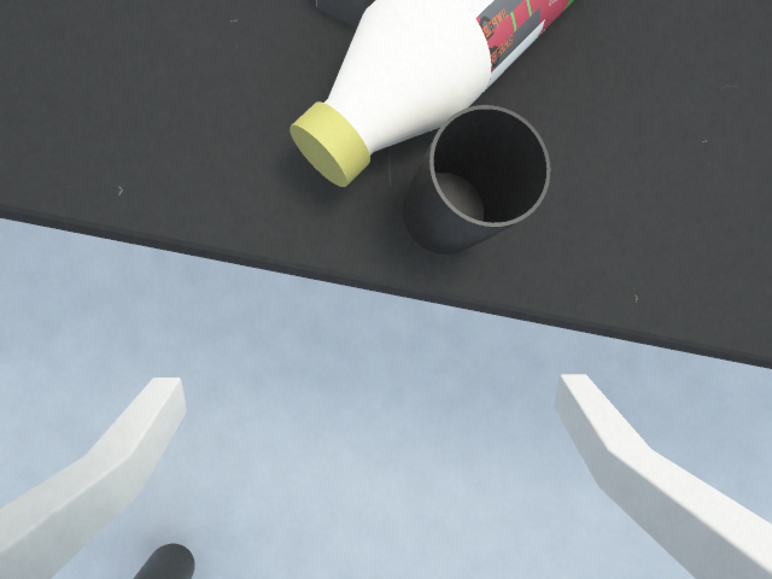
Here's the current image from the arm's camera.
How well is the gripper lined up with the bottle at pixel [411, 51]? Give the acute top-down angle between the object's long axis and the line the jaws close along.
47°

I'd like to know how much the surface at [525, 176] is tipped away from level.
89°

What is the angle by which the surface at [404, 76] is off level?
27°

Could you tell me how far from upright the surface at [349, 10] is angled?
0°

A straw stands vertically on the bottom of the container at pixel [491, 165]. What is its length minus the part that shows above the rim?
57 mm

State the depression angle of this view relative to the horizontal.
80°

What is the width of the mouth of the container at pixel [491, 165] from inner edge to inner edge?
39 mm

